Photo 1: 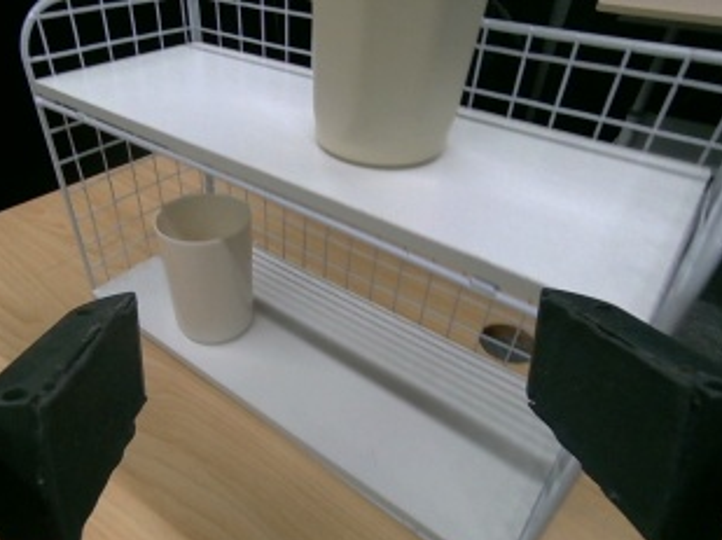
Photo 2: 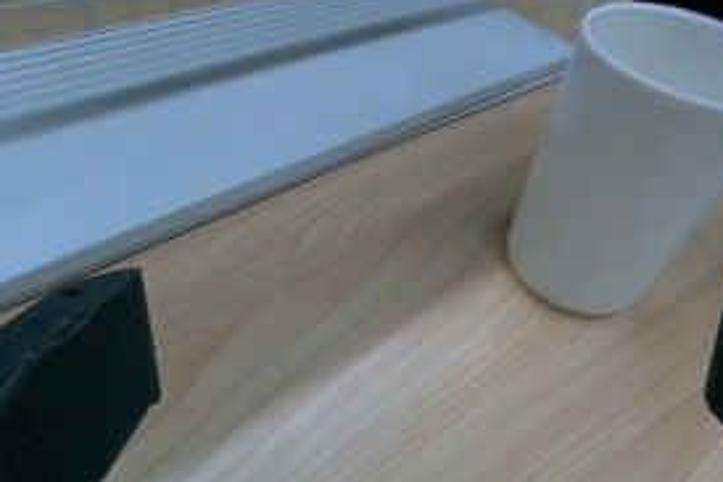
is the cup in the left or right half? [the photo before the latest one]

left

